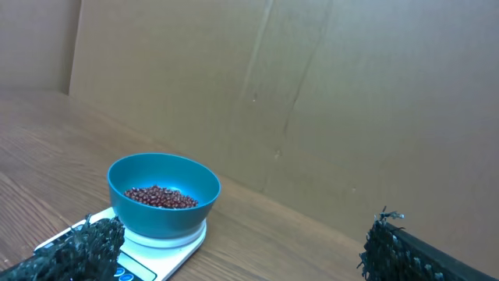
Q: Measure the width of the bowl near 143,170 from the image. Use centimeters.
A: 15.5 centimeters
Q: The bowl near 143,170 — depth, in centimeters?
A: 44.0 centimeters
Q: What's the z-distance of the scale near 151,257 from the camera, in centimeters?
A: 34.0 centimeters
